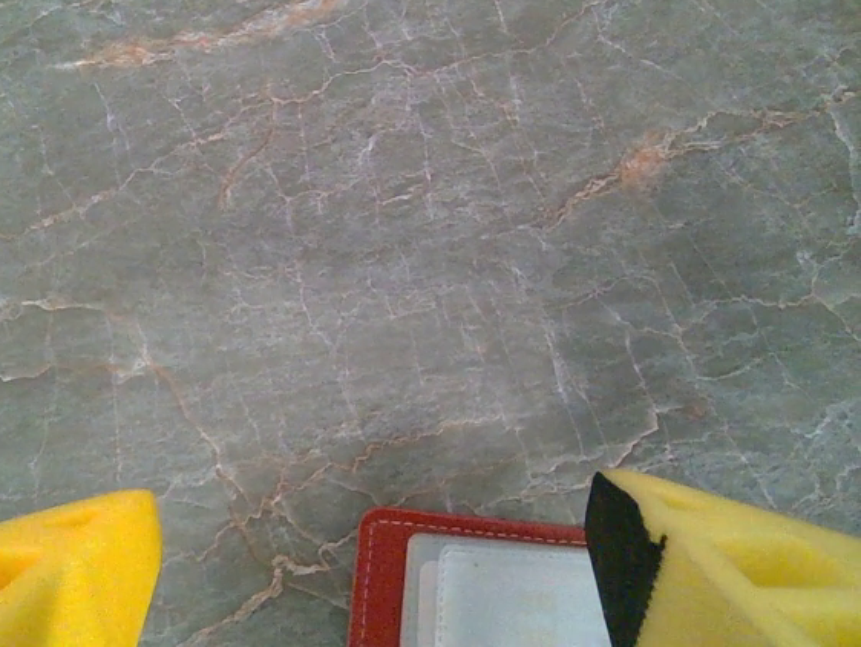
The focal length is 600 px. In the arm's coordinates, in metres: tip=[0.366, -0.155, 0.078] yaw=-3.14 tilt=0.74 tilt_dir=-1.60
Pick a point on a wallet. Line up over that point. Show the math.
Wallet: at (383, 584)
Going straight down, the gripper lands at: (368, 486)
Offset right in the picture ≈ 0.004 m
Offset up in the picture ≈ -0.023 m
Picture right, in the arm's axes = (cos(yaw), sin(yaw)) = (cos(-3.14), sin(-3.14)) = (-1.000, -0.002)
Picture up, in the arm's axes = (-sin(yaw), cos(yaw)) = (0.002, -1.000)
Move = offset right × picture right + offset up × picture up = 0.004 × (-1.000, -0.002) + (-0.023) × (0.002, -1.000) = (-0.004, 0.023) m
Goal = tip + move = (0.366, -0.155) + (-0.004, 0.023) = (0.362, -0.132) m
Length of the move = √((-0.004)² + 0.023²) = 0.023 m
Already lined up (within 0.02 m)? 0.023 ≥ 0.02, so no
